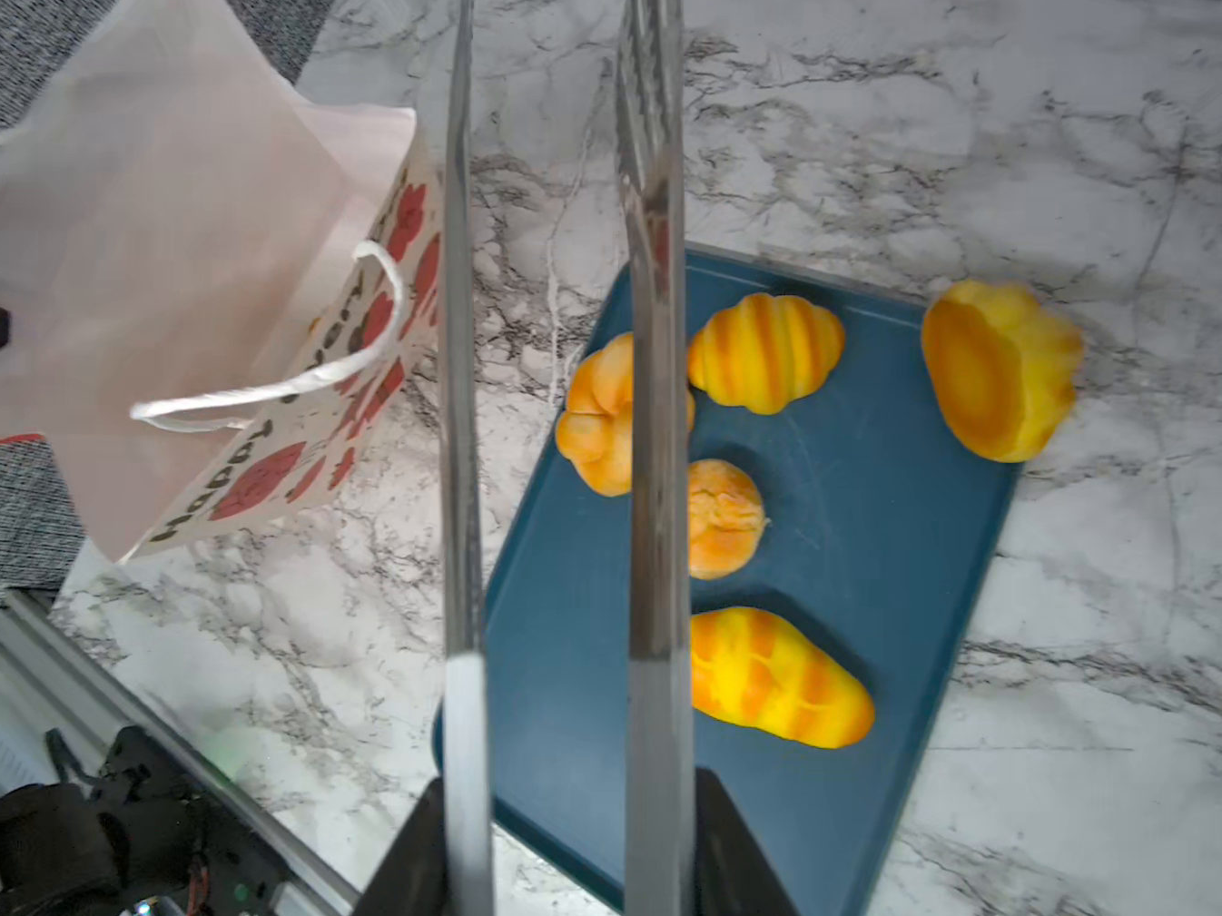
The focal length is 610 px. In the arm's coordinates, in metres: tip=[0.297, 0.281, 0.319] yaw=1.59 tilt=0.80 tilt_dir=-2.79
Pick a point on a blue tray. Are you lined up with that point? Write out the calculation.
Blue tray: pixel (883, 501)
Spot straight below the gripper: (721, 705)
Offset right in the picture ≈ 0.099 m
Offset up in the picture ≈ 0.107 m
Picture right, in the arm's axes = (cos(yaw), sin(yaw)) = (cos(1.59), sin(1.59)) = (-0.019, 1.000)
Picture up, in the arm's axes = (-sin(yaw), cos(yaw)) = (-1.000, -0.019)
Move = offset right · picture right + offset up · picture up = 0.099 · (-0.019, 1.000) + 0.107 · (-1.000, -0.019) = (-0.109, 0.097) m
New position = tip + move = (0.297, 0.281) + (-0.109, 0.097) = (0.188, 0.378) m
Length of the move = √((-0.109)² + 0.097²) = 0.146 m
Lined up (within 0.02 m)? 0.146 ≥ 0.02, so no
